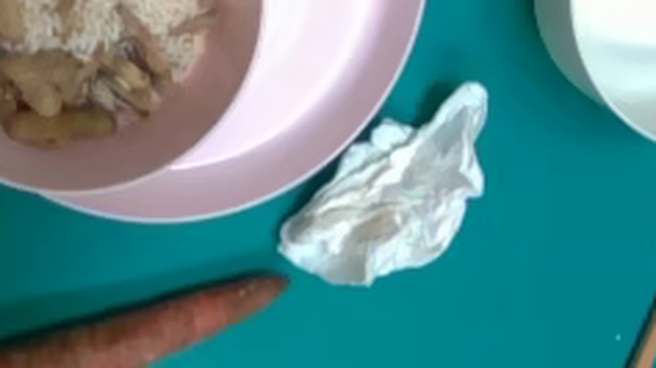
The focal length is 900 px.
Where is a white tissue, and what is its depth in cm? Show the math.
Location: (380, 219)
Endpoints: (327, 280), (486, 92)
Span in pixels = sqrt((486 - 327)^2 + (280 - 92)^2) = 246 px
Actual span: about 9.2 cm
Depth = focal length * actual span / span in pixels = 900 * 9.2 / 246 = 33.7 cm
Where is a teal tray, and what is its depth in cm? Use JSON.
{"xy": [505, 325], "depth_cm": 37.0}
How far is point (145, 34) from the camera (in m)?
0.30
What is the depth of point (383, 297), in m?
0.36
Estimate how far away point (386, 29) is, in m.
0.33
